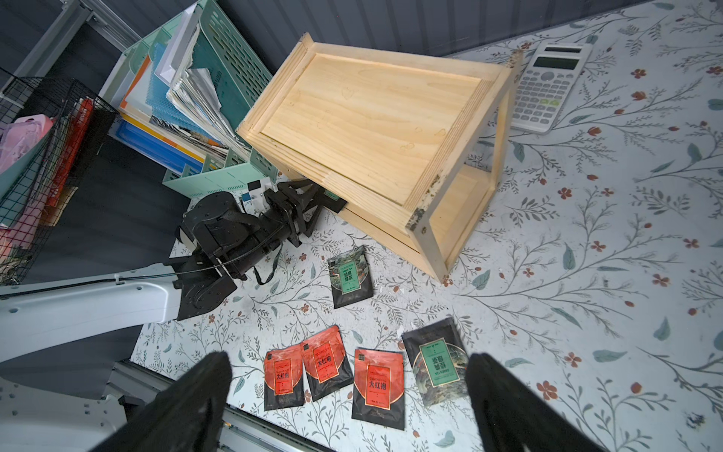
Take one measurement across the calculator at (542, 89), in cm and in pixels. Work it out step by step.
Actual span ≈ 17.4 cm
Opposite edges: (522, 130), (565, 43)
Apparent span = √((565 − 522)² + (130 − 43)²) = 97 px
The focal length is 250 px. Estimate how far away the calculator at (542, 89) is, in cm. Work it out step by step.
Depth = focal length × actual span / apparent span = 250 × 17.4 / 97 = 44.8 cm
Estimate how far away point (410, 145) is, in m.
0.258
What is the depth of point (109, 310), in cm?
28.9
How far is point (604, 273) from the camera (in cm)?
32.3
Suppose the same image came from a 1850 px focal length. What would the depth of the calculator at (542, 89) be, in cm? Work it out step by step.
Depth = focal length × actual span / apparent span = 1850 × 17.4 / 97 = 331.9 cm
